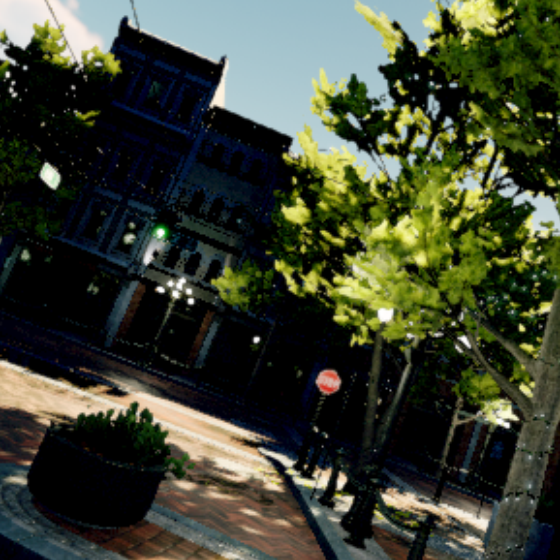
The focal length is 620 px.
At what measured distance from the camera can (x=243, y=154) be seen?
29889mm

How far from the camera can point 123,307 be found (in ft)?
91.8

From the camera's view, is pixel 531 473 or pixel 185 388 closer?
pixel 531 473

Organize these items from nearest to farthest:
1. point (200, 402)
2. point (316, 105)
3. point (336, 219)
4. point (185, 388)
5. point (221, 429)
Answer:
point (336, 219)
point (316, 105)
point (221, 429)
point (200, 402)
point (185, 388)

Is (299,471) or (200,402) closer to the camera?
(299,471)

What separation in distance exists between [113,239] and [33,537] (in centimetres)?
2532

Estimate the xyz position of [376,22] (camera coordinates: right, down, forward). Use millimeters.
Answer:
(2162, -5692, 13362)

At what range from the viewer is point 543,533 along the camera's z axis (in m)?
10.4

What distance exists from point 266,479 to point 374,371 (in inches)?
114

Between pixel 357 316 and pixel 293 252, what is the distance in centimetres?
179

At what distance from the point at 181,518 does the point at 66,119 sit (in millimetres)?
21726

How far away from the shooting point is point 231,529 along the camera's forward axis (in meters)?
6.94

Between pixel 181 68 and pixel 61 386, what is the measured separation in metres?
21.2

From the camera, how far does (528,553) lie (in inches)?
404

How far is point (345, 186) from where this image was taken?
35.5 feet

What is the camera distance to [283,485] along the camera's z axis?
10.9 metres

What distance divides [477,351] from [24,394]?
24.0ft

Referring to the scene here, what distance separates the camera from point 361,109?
11.5m

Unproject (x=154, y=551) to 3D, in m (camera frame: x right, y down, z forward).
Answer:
(-0.98, 2.14, 5.05)

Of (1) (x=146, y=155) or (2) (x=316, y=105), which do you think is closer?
(2) (x=316, y=105)

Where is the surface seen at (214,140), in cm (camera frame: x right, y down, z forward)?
(-307, -674, 2967)

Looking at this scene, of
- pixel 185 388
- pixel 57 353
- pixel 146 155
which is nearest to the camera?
pixel 57 353

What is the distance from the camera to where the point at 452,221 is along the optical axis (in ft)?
39.3
